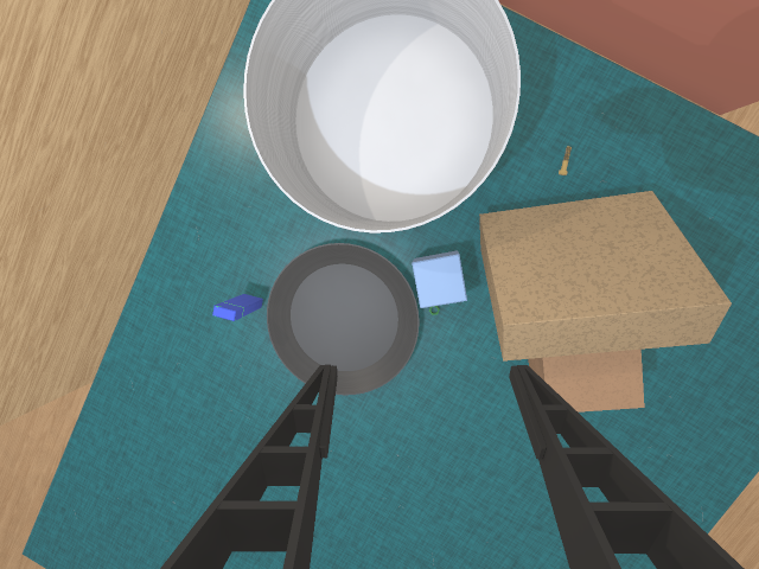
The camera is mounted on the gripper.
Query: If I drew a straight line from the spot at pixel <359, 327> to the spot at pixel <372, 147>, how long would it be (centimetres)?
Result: ~18.5 cm
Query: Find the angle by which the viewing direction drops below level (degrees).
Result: ~78°
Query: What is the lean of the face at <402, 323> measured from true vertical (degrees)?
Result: ~65°
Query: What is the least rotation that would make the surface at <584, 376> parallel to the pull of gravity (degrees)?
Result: ~90°
